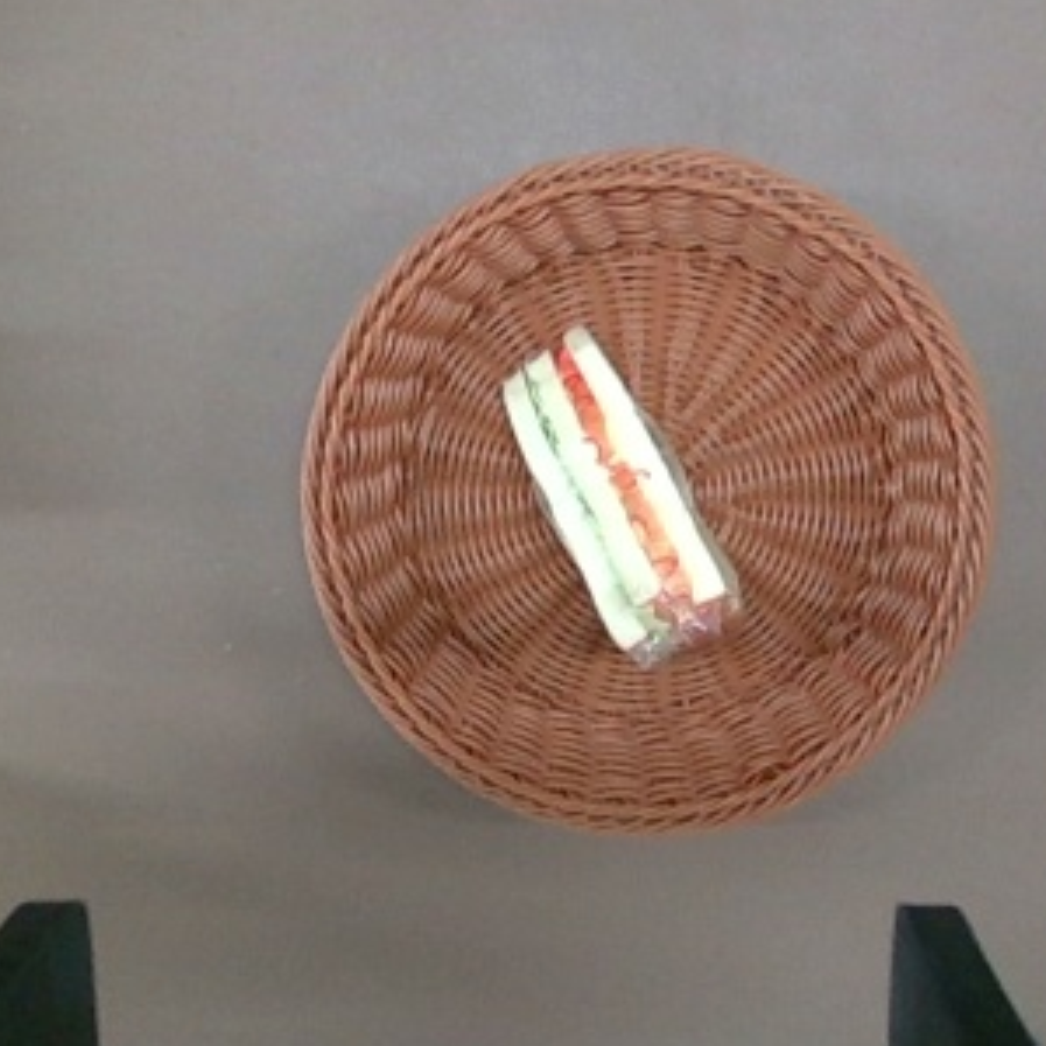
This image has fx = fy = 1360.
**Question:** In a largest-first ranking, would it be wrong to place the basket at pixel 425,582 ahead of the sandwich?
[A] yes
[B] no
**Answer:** B

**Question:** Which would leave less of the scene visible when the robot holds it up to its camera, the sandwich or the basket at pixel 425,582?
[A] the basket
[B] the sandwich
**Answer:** A

